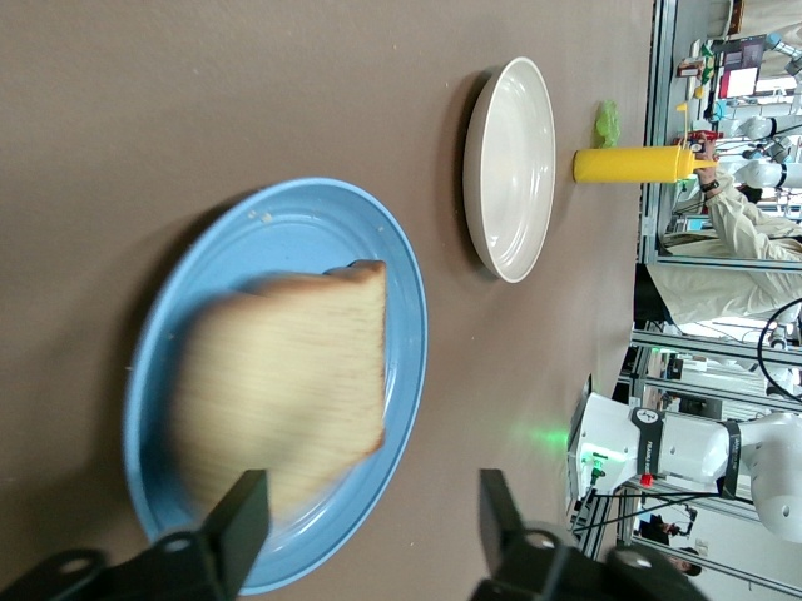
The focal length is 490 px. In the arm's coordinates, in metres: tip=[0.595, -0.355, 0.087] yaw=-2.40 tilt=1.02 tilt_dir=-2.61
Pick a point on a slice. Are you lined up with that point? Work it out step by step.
Slice: pixel (280, 391)
Going straight down, the gripper lands at: (245, 438)
Offset right in the picture ≈ 0.019 m
Offset up in the picture ≈ 0.014 m
Picture right, in the arm's axes = (cos(yaw), sin(yaw)) = (cos(-2.40), sin(-2.40)) = (-0.737, -0.675)
Picture up, in the arm's axes = (-sin(yaw), cos(yaw)) = (0.675, -0.737)
Move = offset right × picture right + offset up × picture up = 0.019 × (-0.737, -0.675) + 0.014 × (0.675, -0.737) = (-0.005, -0.023) m
Target = tip + move = (0.595, -0.355) + (-0.005, -0.023) = (0.590, -0.378) m
Distance to move = √((-0.005)² + (-0.023)²) = 0.024 m
Lined up (within 0.02 m)? 0.024 ≥ 0.02, so no
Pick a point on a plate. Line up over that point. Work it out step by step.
Plate: pixel (508, 172)
Going straight down, the gripper lands at: (245, 438)
Offset right in the picture ≈ 0.347 m
Offset up in the picture ≈ 0.103 m
Picture right, in the arm's axes = (cos(yaw), sin(yaw)) = (cos(-2.40), sin(-2.40)) = (-0.737, -0.675)
Picture up, in the arm's axes = (-sin(yaw), cos(yaw)) = (0.675, -0.737)
Move = offset right × picture right + offset up × picture up = 0.347 × (-0.737, -0.675) + 0.103 × (0.675, -0.737) = (-0.186, -0.310) m
Target = tip + move = (0.595, -0.355) + (-0.186, -0.310) = (0.409, -0.665) m
Distance to move = √((-0.186)² + (-0.310)²) = 0.362 m
Already lined up (within 0.02 m)? 0.362 ≥ 0.02, so no
